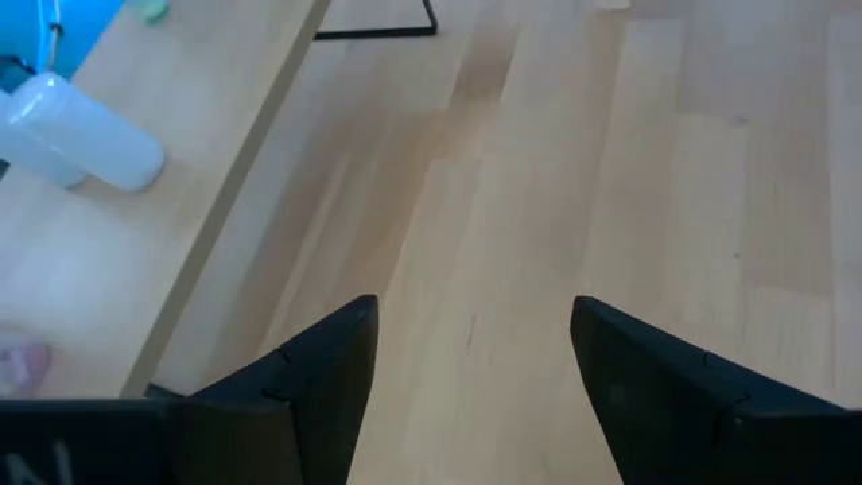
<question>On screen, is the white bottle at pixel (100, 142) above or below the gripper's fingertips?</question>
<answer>above</answer>
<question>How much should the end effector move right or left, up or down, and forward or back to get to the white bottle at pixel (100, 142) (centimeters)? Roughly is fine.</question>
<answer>18 to the left / 3 up / 13 forward</answer>
